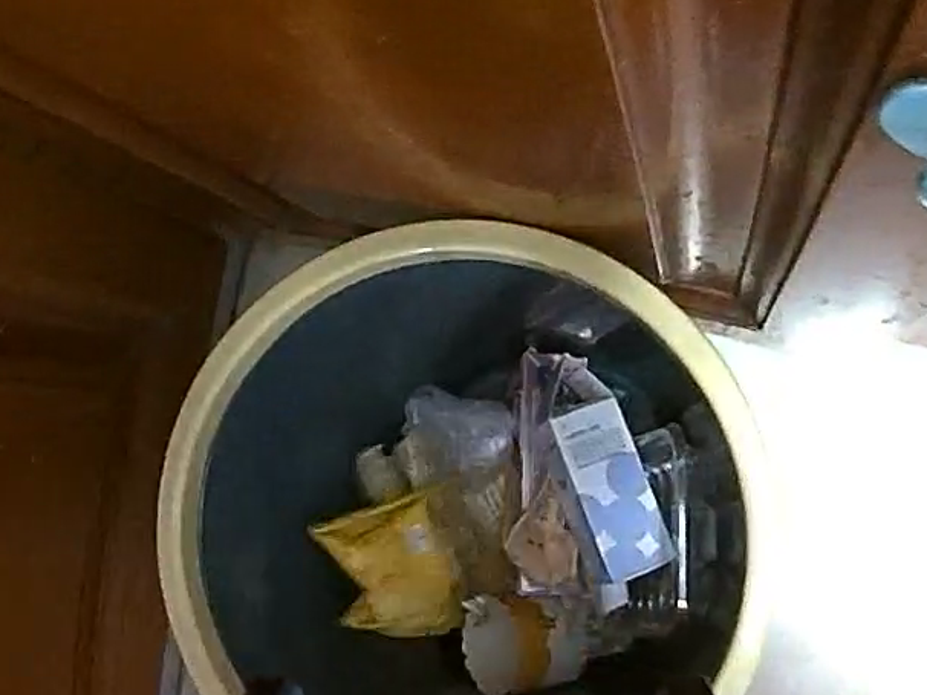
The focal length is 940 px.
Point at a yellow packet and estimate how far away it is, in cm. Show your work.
Location: (384, 547)
Opposite edges: (370, 507), (410, 636)
Size in the image = √((410 − 370)² + (636 − 507)²) = 135 px
True size ≈ 7.3 cm
Distance from the camera = focal length × true size ÷ size in the image = 940 × 7.3 ÷ 135 = 50.8 cm
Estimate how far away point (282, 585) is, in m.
0.431
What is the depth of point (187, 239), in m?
0.503
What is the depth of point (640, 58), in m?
0.157
